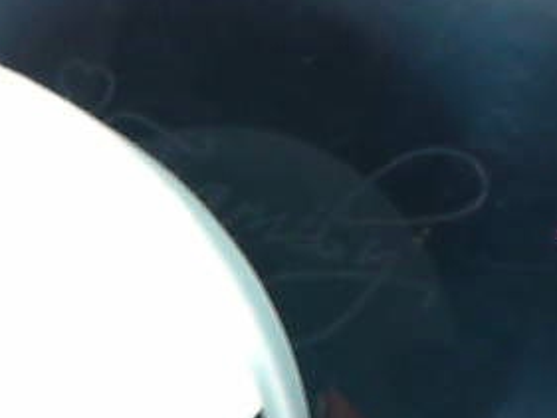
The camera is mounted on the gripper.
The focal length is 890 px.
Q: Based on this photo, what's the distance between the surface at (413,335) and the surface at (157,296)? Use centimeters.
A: Somewhere around 4.4 cm.
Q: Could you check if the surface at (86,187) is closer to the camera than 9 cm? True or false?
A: false
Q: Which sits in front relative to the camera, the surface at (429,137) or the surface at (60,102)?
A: The surface at (60,102), it seems.
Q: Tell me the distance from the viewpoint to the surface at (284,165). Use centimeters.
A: Its depth is about 15.5 cm.
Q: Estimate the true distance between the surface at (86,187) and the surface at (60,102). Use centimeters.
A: It's about 5.3 cm.
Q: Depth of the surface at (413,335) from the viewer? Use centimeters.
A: Roughly 14.7 cm.
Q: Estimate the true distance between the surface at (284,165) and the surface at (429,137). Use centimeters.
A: Close to 2.6 cm.
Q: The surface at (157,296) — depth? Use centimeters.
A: Roughly 15.4 cm.
